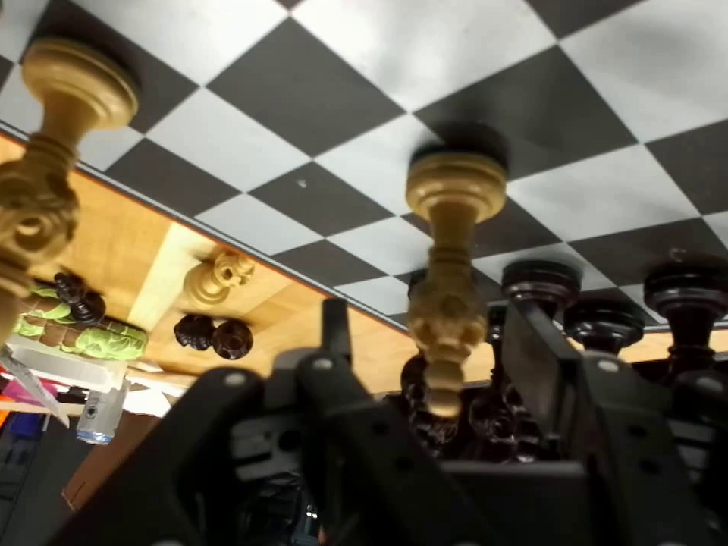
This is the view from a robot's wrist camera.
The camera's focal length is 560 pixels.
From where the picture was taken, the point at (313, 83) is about 5 inches away.
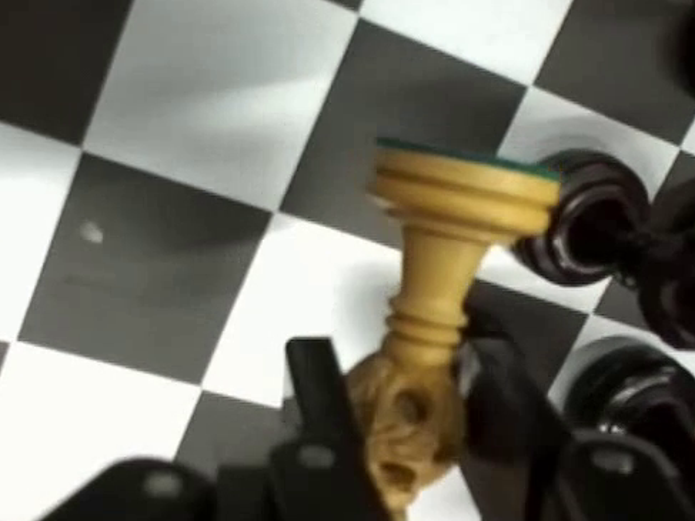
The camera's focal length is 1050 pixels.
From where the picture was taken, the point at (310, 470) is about 5 inches away.
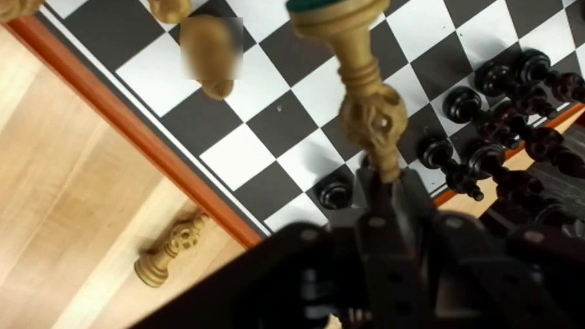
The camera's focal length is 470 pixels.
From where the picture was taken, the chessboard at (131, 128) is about 12 inches away.
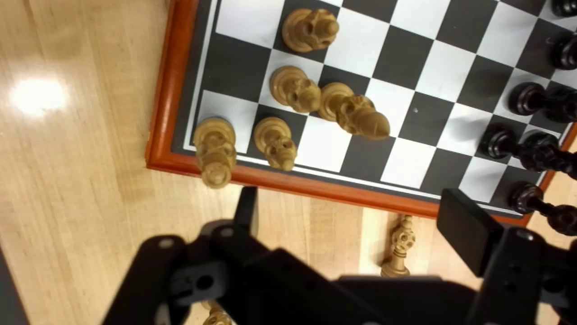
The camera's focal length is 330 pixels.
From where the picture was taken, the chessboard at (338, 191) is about 11 inches away.
